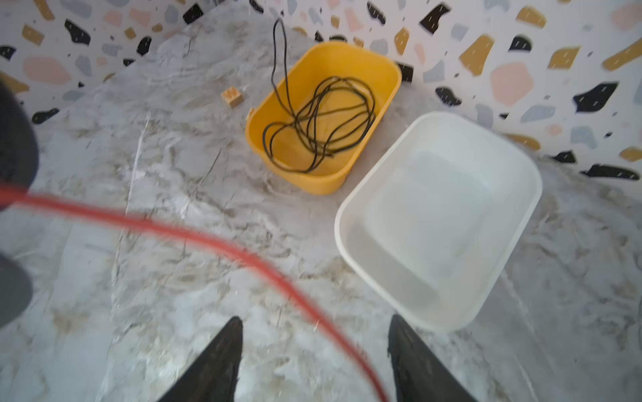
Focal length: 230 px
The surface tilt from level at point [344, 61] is 86°.
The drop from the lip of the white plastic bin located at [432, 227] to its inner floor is 64 millimetres.
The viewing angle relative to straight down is 25°.
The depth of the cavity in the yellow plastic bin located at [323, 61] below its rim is 61 millimetres.
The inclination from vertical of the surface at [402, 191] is 88°.
